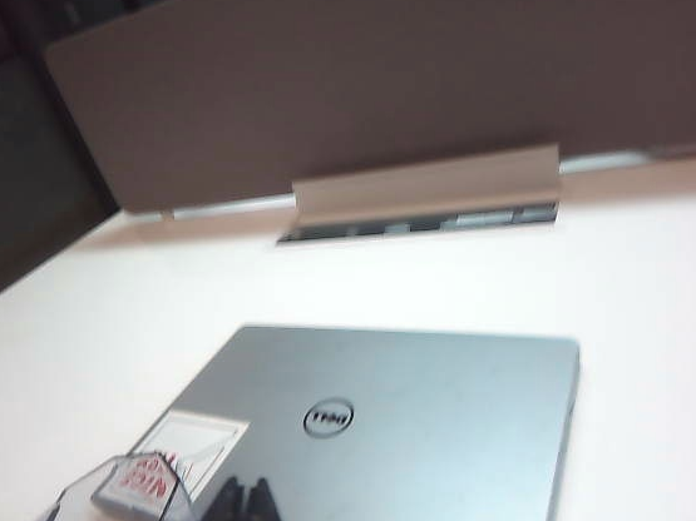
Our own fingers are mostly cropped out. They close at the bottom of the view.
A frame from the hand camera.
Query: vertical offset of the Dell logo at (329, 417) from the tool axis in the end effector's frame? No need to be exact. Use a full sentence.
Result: The TCP, moving up or down in the gripper's own frame to center on the Dell logo at (329, 417), needs to go 0.24 meters down.
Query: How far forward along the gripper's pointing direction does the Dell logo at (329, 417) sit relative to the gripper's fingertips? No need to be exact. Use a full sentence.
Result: The forward offset of the Dell logo at (329, 417) from the gripper's fingertips along the gripper's pointing direction is 0.26 meters.
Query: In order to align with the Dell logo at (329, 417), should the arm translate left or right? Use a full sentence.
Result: With respect to the fingers, the Dell logo at (329, 417) is located on the right.
